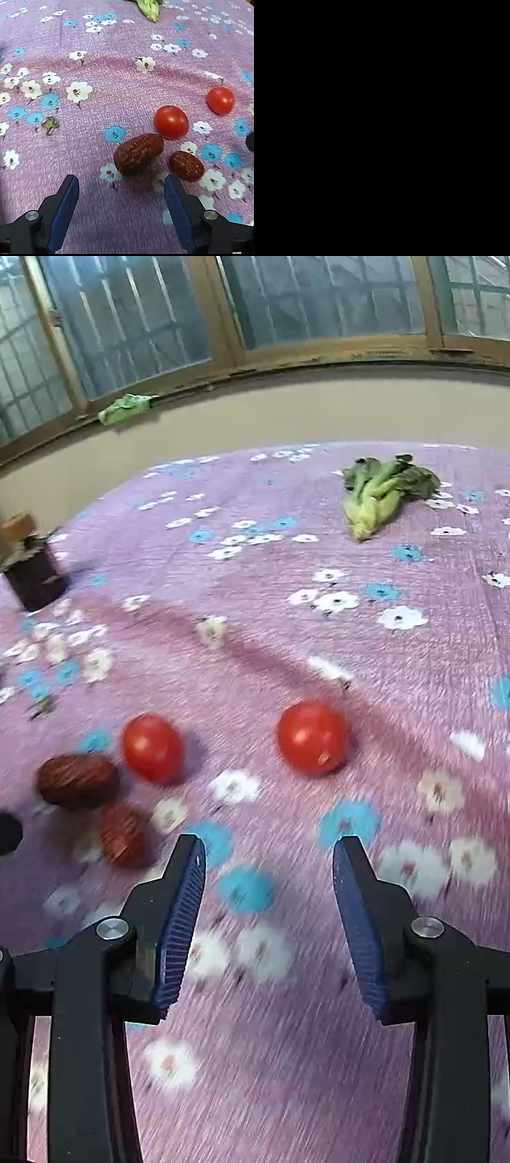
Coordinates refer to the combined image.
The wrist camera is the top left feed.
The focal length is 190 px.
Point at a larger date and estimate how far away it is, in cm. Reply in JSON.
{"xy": [138, 153], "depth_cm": 14.5}
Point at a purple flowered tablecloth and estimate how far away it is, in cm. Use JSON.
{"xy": [118, 74], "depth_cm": 21.3}
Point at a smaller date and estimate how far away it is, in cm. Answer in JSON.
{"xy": [186, 166], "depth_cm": 14.8}
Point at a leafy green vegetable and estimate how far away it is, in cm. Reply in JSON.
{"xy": [143, 1], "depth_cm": 31.8}
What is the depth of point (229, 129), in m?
0.18
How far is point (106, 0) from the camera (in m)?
0.36
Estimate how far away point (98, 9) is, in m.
0.33
